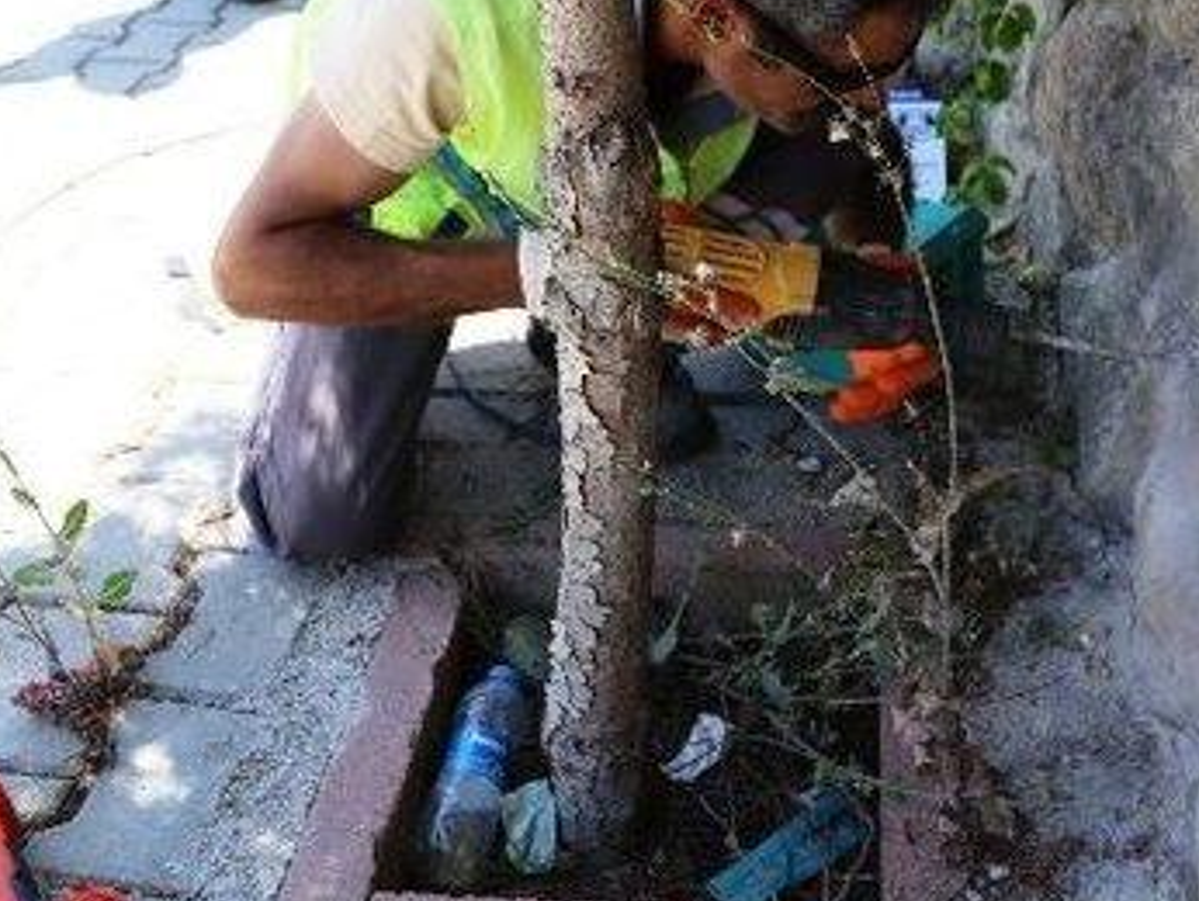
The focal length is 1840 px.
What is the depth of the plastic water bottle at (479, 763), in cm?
215.5
